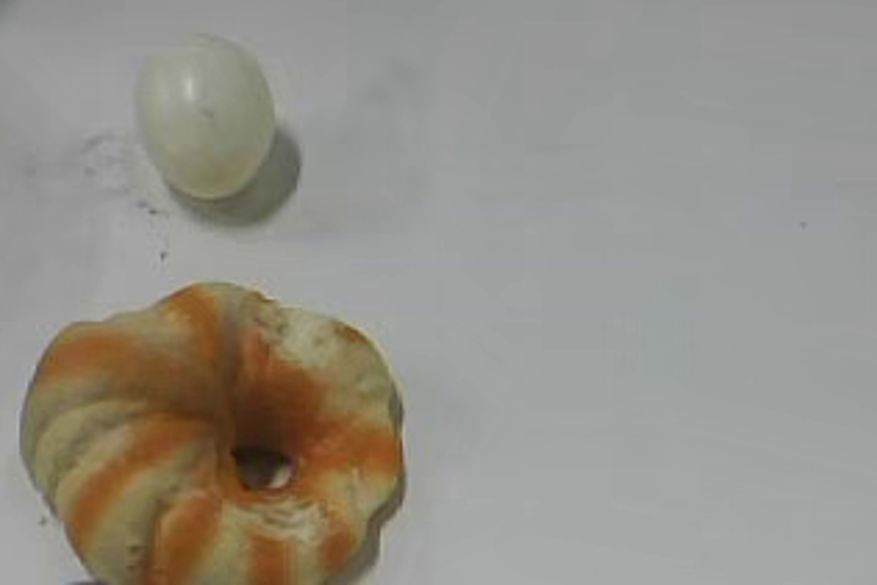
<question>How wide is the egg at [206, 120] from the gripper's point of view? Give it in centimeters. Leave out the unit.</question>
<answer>4.5</answer>
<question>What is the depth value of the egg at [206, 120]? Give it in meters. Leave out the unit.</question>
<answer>0.457</answer>
